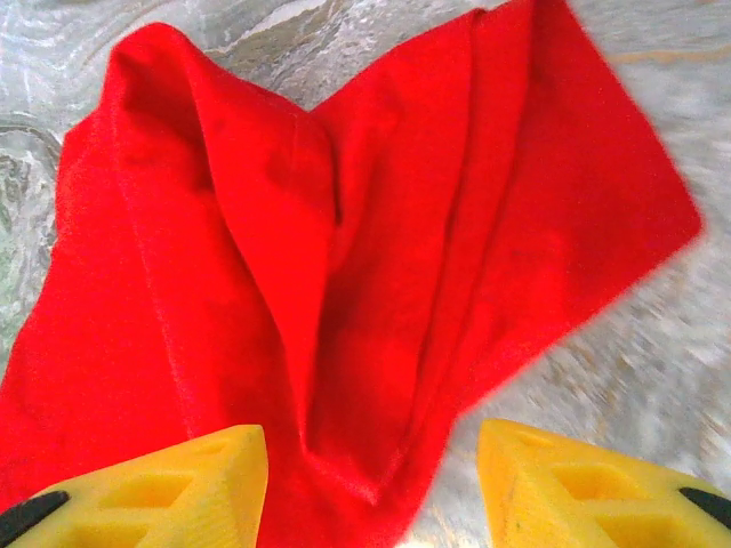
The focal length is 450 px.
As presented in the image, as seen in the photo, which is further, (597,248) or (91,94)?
(91,94)

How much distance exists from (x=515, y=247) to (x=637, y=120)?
52 mm

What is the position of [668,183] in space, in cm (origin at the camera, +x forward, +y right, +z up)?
(13.2, 9.0, 2.7)

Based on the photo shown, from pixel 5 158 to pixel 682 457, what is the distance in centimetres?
38.7

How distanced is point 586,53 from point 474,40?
35mm

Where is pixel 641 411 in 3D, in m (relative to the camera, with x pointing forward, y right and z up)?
(0.141, 0.088, -0.044)

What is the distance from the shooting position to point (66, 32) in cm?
25.1

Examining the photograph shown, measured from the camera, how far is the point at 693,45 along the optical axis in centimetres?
12.9

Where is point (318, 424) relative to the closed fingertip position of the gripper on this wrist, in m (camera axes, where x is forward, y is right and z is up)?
(0.051, -0.017, -0.013)

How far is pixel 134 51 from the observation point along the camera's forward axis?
16.1 cm

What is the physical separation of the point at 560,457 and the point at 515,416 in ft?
0.298

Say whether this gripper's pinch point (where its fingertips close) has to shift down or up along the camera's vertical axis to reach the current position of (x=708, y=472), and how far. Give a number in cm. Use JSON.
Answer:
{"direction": "down", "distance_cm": 2.4}

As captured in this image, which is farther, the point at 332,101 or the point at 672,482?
the point at 332,101

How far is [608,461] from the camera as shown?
71mm

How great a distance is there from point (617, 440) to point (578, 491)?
8.8cm

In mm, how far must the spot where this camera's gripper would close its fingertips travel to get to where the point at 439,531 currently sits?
107

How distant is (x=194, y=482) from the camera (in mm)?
68

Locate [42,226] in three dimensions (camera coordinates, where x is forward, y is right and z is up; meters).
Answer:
(0.273, -0.200, 0.030)

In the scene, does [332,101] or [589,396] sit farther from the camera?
[332,101]

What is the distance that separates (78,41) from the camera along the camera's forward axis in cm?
24.7

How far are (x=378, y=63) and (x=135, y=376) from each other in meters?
0.181

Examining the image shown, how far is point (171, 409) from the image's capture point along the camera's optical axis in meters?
0.209

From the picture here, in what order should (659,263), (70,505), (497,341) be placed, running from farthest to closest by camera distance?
(497,341) → (659,263) → (70,505)

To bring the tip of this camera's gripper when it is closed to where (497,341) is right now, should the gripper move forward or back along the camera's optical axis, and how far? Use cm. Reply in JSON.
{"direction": "forward", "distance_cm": 6.2}

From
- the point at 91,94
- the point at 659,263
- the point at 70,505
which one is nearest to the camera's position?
the point at 70,505

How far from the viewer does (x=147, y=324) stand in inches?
8.34

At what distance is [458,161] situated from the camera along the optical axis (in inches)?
5.83
